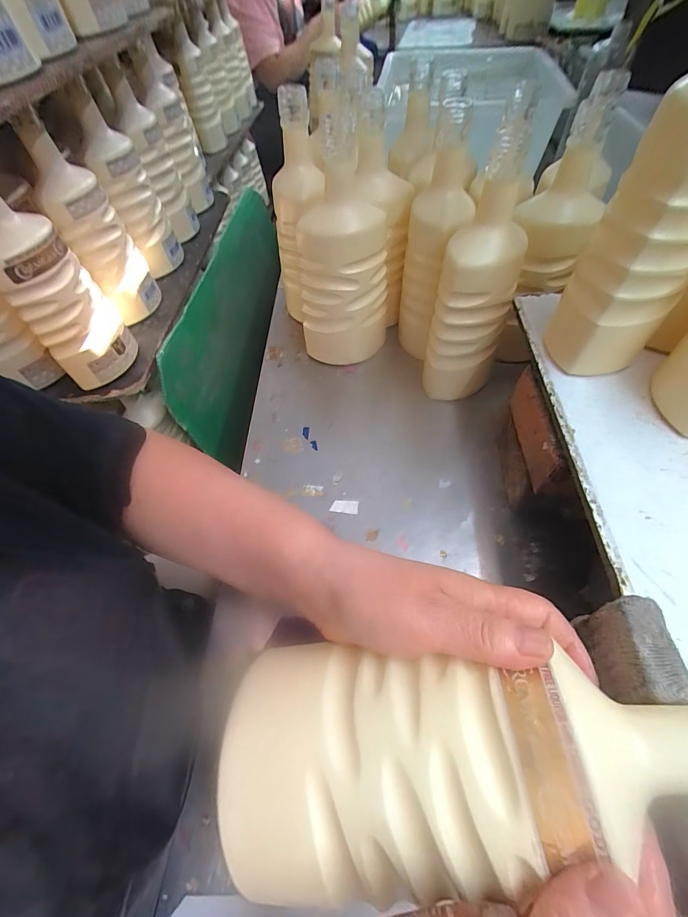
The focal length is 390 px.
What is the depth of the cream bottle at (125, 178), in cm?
55.9
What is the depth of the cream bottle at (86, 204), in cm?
49.2
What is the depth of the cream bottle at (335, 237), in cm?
44.7
